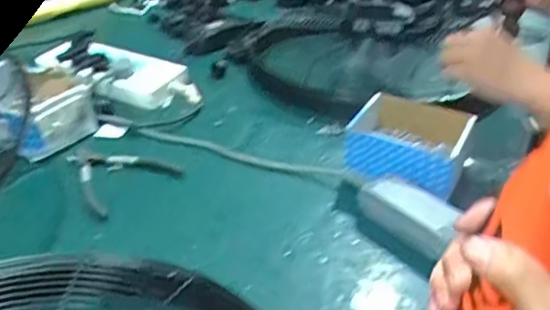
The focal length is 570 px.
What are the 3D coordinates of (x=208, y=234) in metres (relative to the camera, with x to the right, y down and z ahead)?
(-0.072, 0.087, 0.622)

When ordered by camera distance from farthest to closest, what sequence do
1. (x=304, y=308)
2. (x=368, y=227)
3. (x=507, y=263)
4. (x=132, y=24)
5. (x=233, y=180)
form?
(x=132, y=24) → (x=233, y=180) → (x=368, y=227) → (x=304, y=308) → (x=507, y=263)

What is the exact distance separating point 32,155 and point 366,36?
0.56 meters

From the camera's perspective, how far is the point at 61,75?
0.82m

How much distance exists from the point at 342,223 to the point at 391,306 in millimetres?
131

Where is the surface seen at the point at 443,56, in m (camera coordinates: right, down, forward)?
(0.231, -0.134, 0.782)

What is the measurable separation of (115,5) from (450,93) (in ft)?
2.55

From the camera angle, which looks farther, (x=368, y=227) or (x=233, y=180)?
(x=233, y=180)

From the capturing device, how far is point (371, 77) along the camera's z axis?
103.7 cm

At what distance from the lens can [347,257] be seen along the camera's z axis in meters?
0.59

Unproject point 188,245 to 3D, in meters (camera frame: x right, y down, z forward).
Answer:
(-0.091, 0.096, 0.602)

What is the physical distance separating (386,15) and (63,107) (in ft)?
1.80

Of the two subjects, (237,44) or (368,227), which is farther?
(237,44)

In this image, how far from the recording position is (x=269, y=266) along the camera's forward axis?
0.58m

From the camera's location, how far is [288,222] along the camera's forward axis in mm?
649

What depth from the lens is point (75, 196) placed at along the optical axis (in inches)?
25.58

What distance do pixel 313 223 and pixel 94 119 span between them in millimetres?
342

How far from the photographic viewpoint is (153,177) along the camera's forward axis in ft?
2.32

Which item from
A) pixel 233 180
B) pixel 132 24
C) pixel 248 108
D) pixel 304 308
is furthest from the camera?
pixel 132 24

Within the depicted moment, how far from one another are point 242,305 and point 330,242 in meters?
0.16

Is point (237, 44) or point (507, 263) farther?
point (237, 44)

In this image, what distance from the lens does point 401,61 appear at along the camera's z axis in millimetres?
928

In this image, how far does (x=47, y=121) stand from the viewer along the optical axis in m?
0.72
